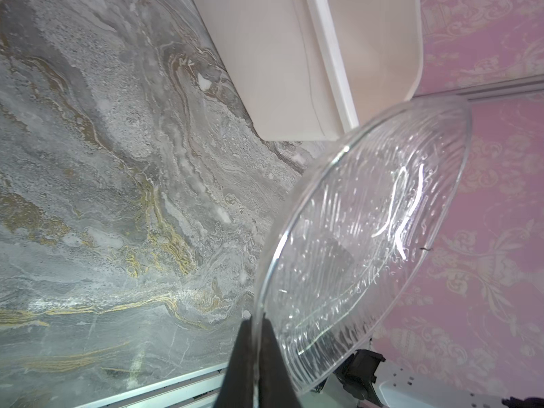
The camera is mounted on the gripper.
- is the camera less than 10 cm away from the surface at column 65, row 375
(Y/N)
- N.
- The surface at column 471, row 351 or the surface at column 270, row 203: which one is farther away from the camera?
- The surface at column 471, row 351.
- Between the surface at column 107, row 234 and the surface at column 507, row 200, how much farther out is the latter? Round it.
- Approximately 43 cm.
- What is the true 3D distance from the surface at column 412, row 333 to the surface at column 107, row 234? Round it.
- Approximately 89 cm.
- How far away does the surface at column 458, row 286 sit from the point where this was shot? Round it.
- Approximately 72 cm.
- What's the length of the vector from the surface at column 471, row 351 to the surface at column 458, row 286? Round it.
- Approximately 16 cm.
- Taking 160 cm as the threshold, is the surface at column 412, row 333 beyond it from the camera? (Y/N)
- N.
